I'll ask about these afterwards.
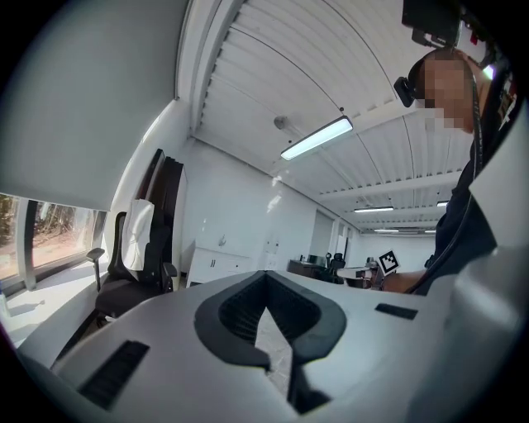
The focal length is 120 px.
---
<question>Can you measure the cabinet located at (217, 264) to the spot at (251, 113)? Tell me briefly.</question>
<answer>Best guess: 8.6 ft.</answer>
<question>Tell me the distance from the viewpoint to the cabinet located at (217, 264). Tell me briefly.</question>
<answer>About 6.5 ft from the camera.</answer>
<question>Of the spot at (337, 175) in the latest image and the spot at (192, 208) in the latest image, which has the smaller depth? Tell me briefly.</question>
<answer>The spot at (192, 208) in the latest image is closest.</answer>
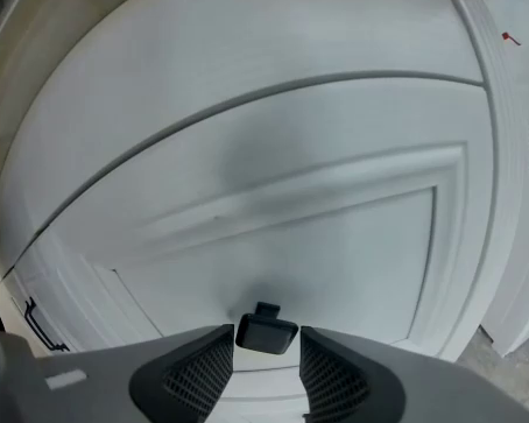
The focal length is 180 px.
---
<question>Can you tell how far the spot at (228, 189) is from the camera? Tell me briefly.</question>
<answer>About 0.3 ft.</answer>
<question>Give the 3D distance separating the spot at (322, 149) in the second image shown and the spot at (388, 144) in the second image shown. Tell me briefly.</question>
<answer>About 0.1 ft, straight-line.</answer>
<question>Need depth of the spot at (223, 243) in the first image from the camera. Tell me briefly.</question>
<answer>8.3 ft.</answer>
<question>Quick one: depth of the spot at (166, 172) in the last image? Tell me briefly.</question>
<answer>I'd estimate 0.3 ft.</answer>
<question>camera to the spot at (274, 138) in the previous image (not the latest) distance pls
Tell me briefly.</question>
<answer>It's roughly 7.1 ft from the lens.</answer>
